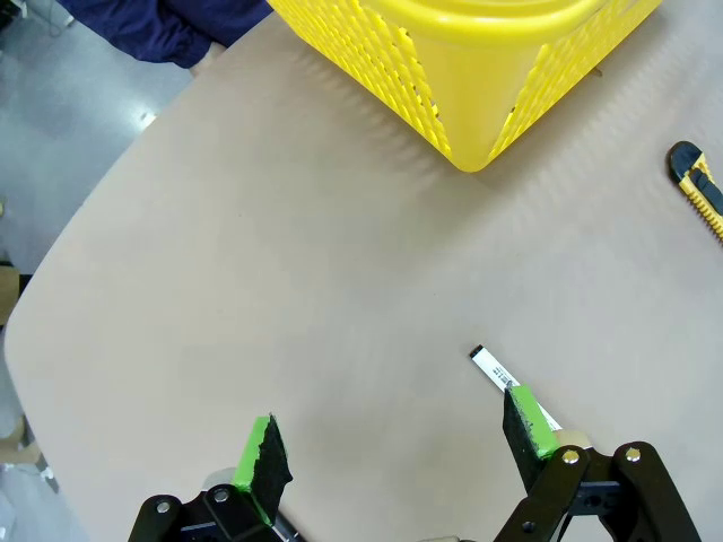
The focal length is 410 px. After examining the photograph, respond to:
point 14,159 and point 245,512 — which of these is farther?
point 14,159

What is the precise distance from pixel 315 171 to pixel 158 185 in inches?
5.40

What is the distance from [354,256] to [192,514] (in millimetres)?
193

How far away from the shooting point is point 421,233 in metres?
0.252

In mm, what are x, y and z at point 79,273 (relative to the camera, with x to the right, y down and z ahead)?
(-255, 0, 312)

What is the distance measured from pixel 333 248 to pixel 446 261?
0.072 meters

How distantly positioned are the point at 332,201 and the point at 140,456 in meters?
0.253

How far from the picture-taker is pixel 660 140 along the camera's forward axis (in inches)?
8.84

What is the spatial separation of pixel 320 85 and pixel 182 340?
0.215m

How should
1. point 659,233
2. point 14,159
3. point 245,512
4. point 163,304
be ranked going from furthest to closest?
1. point 14,159
2. point 163,304
3. point 659,233
4. point 245,512

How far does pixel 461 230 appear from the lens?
24.7 cm

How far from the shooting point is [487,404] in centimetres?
23.0

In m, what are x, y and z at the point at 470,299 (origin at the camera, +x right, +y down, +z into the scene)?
(0.067, 0.016, 0.241)

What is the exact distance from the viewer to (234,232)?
28.0cm

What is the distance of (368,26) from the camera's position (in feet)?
0.466

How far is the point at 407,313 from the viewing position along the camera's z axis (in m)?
0.248

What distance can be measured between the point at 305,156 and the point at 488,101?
163mm

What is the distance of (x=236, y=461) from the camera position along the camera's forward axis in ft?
0.848

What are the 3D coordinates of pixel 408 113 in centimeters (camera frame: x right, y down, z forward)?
(2.9, -9.4, 22.6)

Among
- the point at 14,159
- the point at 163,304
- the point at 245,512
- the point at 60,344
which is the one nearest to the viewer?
the point at 245,512

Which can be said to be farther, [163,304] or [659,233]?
[163,304]

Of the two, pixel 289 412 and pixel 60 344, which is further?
pixel 60 344

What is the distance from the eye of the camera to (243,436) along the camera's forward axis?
25.9 centimetres
